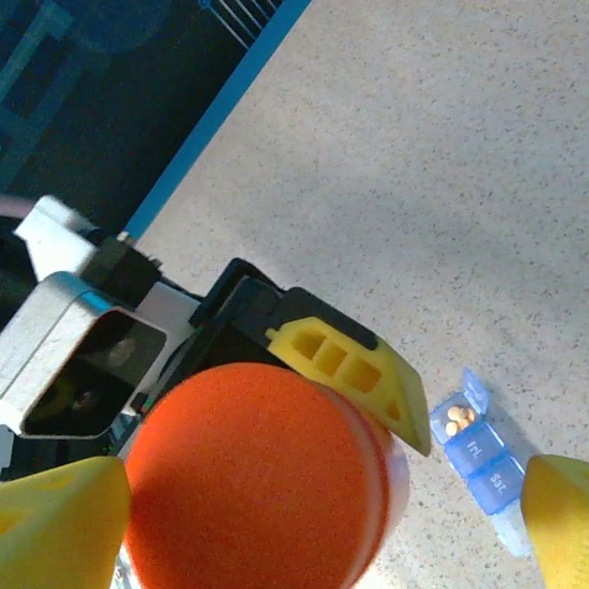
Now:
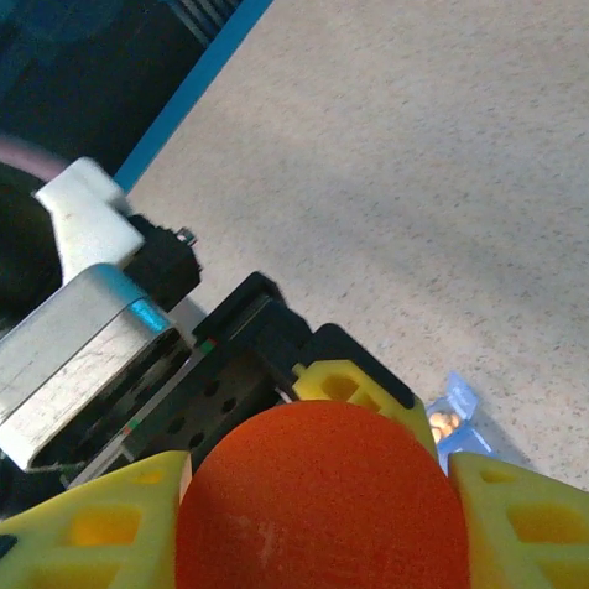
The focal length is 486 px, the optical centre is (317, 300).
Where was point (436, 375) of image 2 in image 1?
[455, 370]
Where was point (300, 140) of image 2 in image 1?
[332, 140]
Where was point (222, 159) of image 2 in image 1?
[259, 159]
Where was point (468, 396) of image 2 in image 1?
[482, 391]
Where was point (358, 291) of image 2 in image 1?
[383, 287]
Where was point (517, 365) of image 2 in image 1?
[535, 362]
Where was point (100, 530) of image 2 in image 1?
on the gripper
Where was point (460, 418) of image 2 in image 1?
[476, 413]
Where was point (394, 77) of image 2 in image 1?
[423, 76]
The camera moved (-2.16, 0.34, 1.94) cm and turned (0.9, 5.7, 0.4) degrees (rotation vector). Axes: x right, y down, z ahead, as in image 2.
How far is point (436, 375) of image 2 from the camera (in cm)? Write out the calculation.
In image 1: (455, 370)
Lens distortion: small
Without the rotation = (455, 370) rotated by (-0.9, -5.7, -0.4) degrees = (405, 375)
Parallax in x = 405 - 436 = -31 px
Pixels from centre = 405 - 317 = 88 px
Depth = (focal length * move right - pixels from centre * move ahead) / parallax = (486 * (-2.16) - 88 * 1.94) / (-31) = (-1049.76 - 170.72) / (-31) = -1220.48 / (-31) = 39.4 cm
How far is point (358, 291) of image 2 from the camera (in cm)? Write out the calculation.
In image 1: (383, 287)
Lens distortion: small
Without the rotation = (383, 287) rotated by (-0.9, -5.7, -0.4) degrees = (334, 294)
Parallax in x = 334 - 358 = -24 px
Pixels from centre = 334 - 317 = 17 px
Depth = (focal length * move right - pixels from centre * move ahead) / parallax = (486 * (-2.16) - 17 * 1.94) / (-24) = (-1049.76 - 32.98) / (-24) = -1082.74 / (-24) = 45.1 cm
